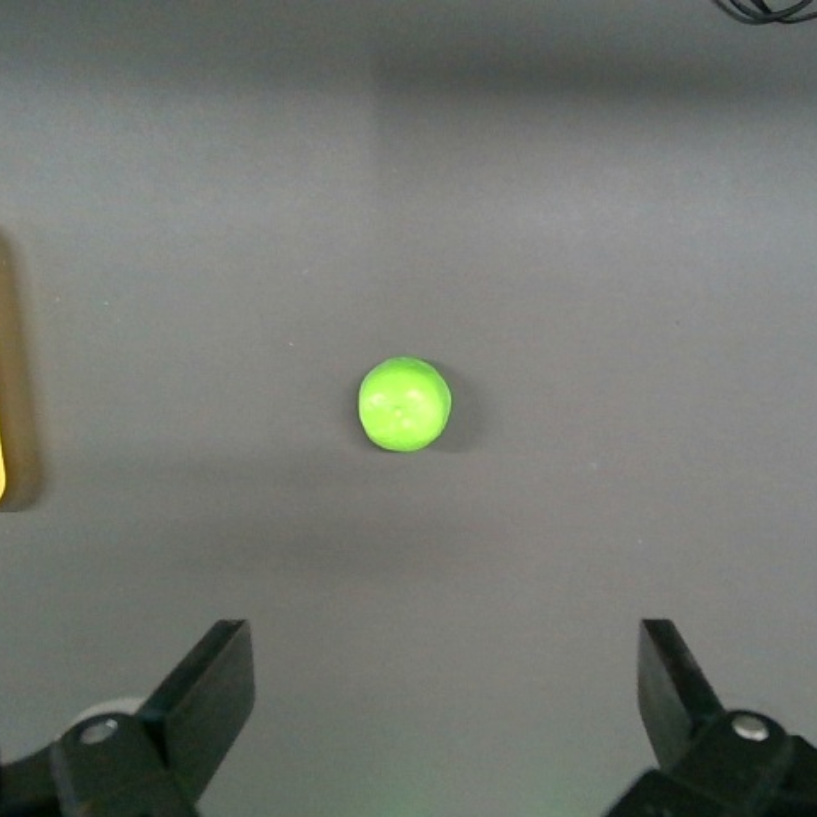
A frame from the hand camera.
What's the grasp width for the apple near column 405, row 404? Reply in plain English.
The span of the apple near column 405, row 404 from edge to edge is 7.6 cm.
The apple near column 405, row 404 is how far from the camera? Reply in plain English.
Measured from the camera, the apple near column 405, row 404 is 50.8 cm away.
